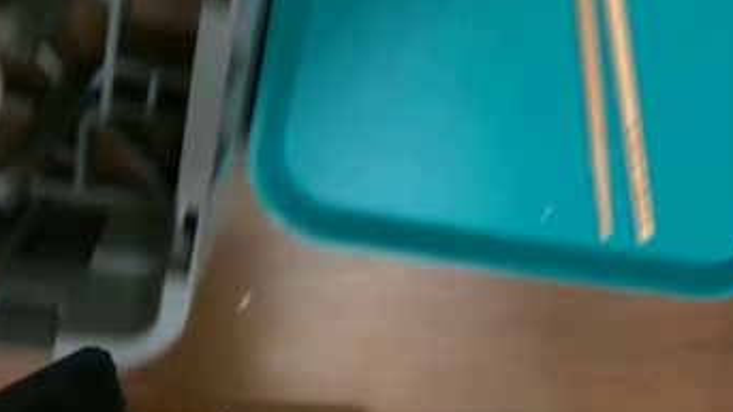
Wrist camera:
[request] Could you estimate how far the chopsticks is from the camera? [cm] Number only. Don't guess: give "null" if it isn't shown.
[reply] 29.8
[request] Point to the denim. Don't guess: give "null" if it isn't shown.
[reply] null
